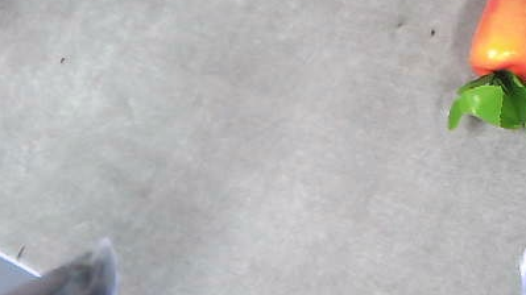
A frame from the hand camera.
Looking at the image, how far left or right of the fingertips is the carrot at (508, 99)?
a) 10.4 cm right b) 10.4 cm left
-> a
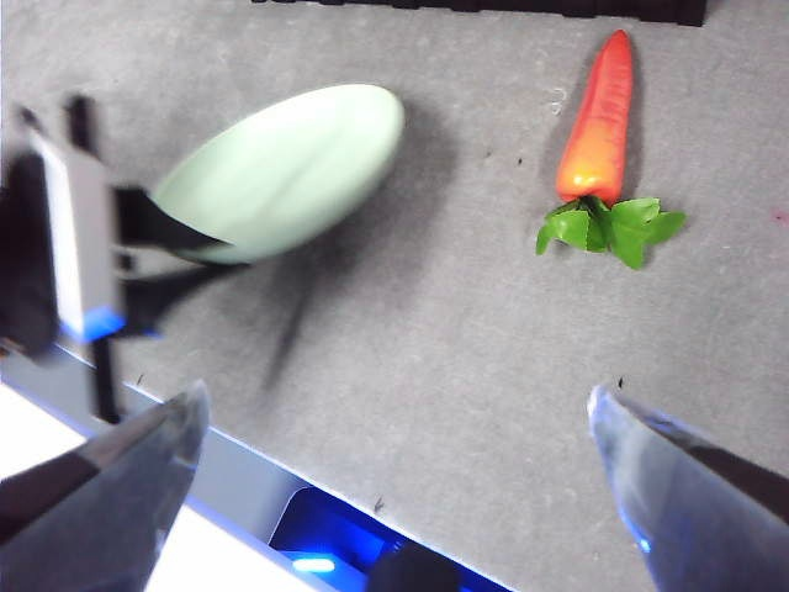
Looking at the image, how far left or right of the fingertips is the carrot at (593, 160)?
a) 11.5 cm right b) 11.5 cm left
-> a
